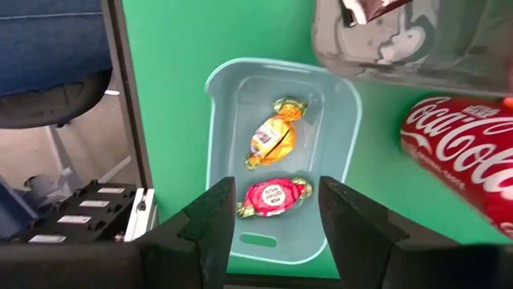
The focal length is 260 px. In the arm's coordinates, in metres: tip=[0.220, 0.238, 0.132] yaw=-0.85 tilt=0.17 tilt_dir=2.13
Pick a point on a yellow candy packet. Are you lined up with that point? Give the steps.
Yellow candy packet: at (273, 140)
Going straight down, the gripper lands at: (291, 119)
Offset right in the image ≈ -0.014 m
Offset up in the image ≈ -0.017 m
Image right, in the arm's axes = (cos(yaw), sin(yaw)) = (cos(-0.85), sin(-0.85)) = (0.660, -0.751)
Image up, in the arm's axes = (-sin(yaw), cos(yaw)) = (0.751, 0.660)
Move = offset right × image right + offset up × image up = -0.014 × (0.660, -0.751) + (-0.017) × (0.751, 0.660) = (-0.022, -0.001) m
Goal = tip + move = (0.220, 0.238) + (-0.022, -0.001) = (0.198, 0.237) m
Length of the move = √((-0.022)² + (-0.001)²) = 0.022 m
Lined up (within 0.02 m)? 0.022 ≥ 0.02, so no
